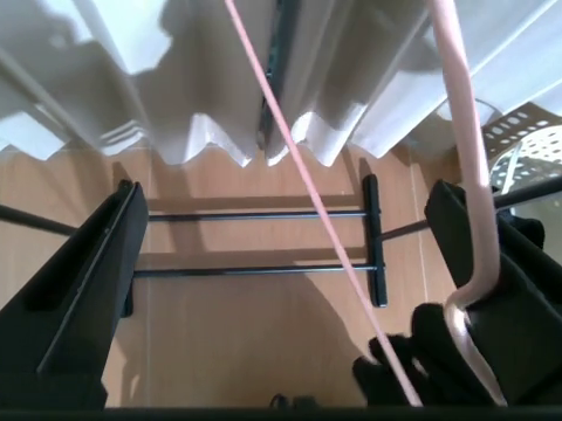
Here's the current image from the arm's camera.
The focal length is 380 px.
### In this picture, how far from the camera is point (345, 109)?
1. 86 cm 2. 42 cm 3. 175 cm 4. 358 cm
1. 86 cm

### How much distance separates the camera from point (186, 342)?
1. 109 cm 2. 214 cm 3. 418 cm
1. 109 cm

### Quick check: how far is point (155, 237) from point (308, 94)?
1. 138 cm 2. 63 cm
2. 63 cm

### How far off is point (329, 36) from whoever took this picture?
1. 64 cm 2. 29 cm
1. 64 cm

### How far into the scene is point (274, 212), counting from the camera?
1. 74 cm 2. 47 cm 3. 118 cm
3. 118 cm

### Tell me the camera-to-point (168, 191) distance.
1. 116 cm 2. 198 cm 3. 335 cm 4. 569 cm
1. 116 cm

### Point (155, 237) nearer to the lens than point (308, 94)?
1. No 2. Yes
1. No

